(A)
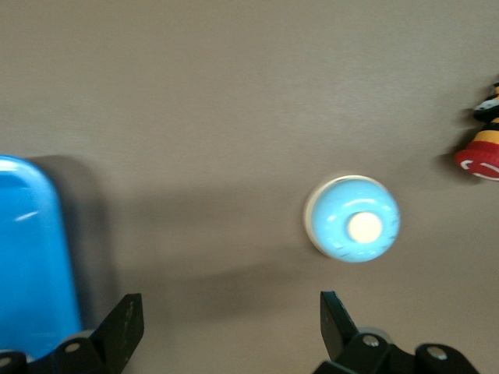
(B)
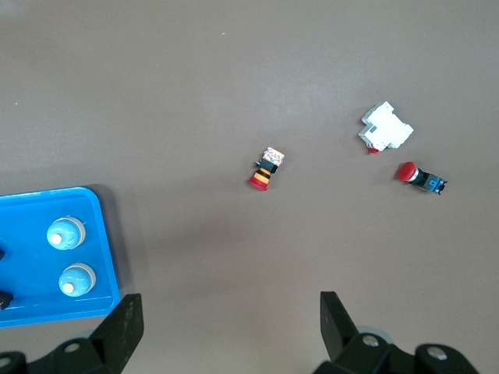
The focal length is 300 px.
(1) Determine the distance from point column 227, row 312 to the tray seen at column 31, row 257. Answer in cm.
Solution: 41.5 centimeters
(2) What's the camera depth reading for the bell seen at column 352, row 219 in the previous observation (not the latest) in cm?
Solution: Estimated at 19.0 centimeters.
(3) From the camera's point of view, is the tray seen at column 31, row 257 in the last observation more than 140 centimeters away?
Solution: no
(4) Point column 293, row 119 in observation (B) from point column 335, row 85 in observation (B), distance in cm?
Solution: approx 9.5 centimeters
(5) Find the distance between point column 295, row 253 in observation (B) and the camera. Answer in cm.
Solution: That's 60.2 centimeters.
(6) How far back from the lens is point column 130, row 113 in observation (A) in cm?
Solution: Roughly 22.6 centimeters.
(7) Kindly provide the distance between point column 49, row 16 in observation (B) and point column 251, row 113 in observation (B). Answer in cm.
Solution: About 39.3 centimeters, straight-line.
